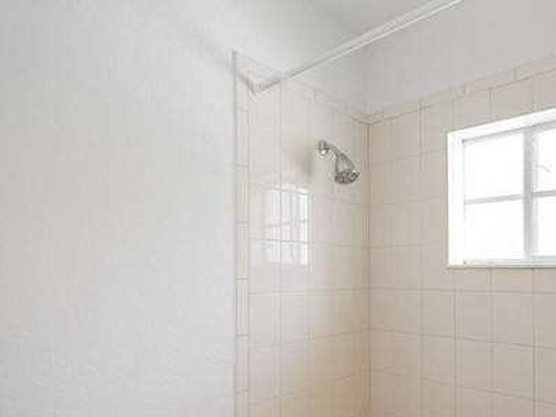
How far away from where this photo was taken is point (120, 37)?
136 centimetres

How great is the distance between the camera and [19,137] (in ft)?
3.81

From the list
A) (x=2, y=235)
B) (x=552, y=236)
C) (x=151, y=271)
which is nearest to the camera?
(x=2, y=235)

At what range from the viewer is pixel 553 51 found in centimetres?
152

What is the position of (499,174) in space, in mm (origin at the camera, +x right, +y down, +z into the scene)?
(983, -151, 1777)

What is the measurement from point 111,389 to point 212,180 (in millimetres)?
725

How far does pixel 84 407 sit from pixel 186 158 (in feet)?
2.62

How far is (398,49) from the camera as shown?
207 cm

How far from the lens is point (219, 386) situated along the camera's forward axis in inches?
57.3

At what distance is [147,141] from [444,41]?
4.46 ft

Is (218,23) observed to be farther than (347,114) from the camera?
No

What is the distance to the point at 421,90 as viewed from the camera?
195 centimetres

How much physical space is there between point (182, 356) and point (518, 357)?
4.10 feet

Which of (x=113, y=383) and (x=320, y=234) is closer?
(x=113, y=383)

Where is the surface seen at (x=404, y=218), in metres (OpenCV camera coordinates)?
(0.61, 0.05, 1.95)

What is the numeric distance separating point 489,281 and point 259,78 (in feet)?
4.00

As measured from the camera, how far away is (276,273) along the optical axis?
5.50 ft

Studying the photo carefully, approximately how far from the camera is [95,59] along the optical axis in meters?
1.31

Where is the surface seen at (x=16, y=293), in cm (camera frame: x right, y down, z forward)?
(-64, 22, 111)

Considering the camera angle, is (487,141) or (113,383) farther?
(487,141)

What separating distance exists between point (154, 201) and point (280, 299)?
629 mm

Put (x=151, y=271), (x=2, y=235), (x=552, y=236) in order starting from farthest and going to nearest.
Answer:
(x=552, y=236)
(x=151, y=271)
(x=2, y=235)

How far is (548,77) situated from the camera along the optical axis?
152 centimetres
